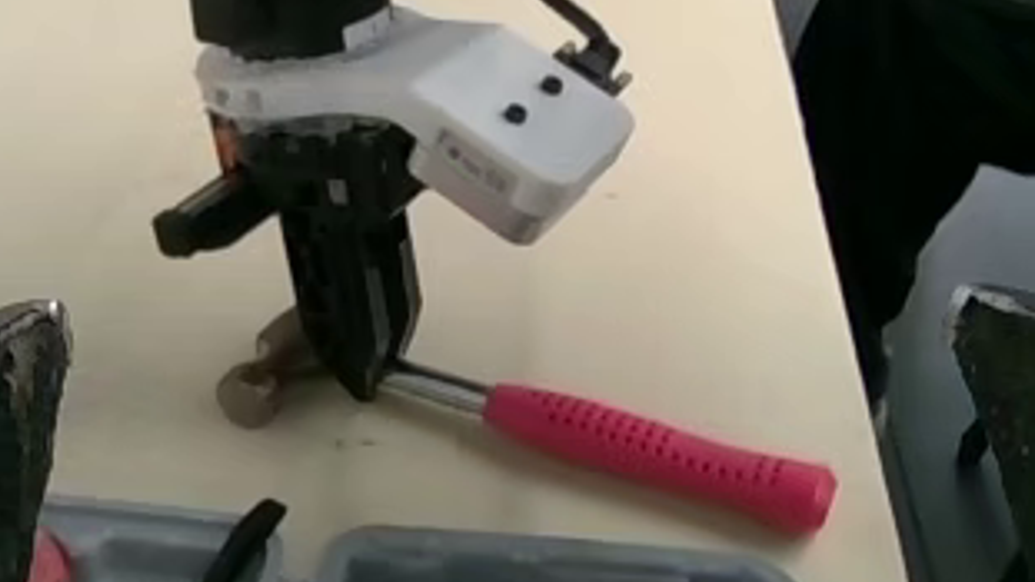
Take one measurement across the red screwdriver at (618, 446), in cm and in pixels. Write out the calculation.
Physical size: about 13.0 cm
Endpoints: (384, 381), (829, 505)
Size in the image = sqrt((829 - 384)^2 + (505 - 381)^2) = 462 px
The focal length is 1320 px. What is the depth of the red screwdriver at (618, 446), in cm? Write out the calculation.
Distance = focal length * physical size / size in the image = 1320 * 13.0 / 462 = 37.1 cm
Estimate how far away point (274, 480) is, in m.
0.366
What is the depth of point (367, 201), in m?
0.339
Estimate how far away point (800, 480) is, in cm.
34.5
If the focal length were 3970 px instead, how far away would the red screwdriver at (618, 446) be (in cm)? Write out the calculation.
Distance = focal length * physical size / size in the image = 3970 * 13.0 / 462 = 111.7 cm
